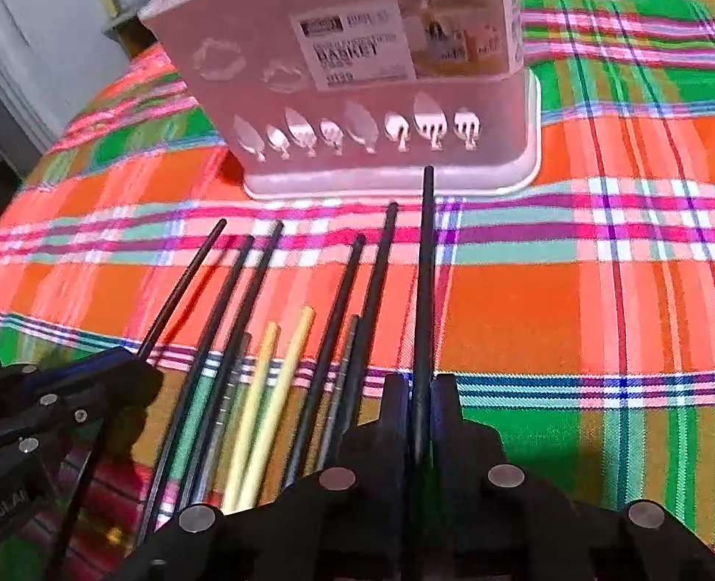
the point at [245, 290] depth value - 187 mm
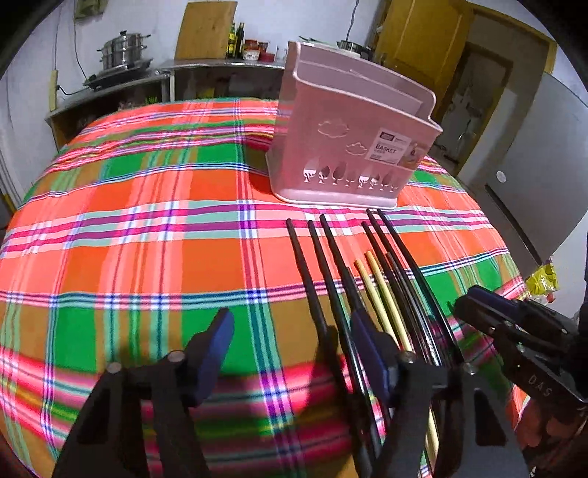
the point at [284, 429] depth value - 96 mm
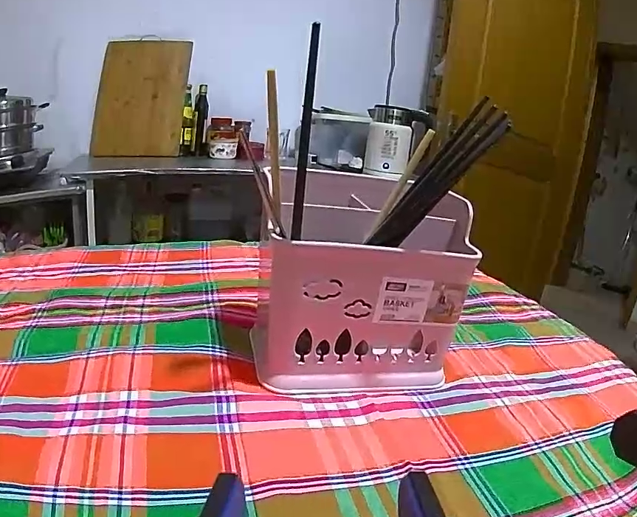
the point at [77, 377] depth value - 277 mm
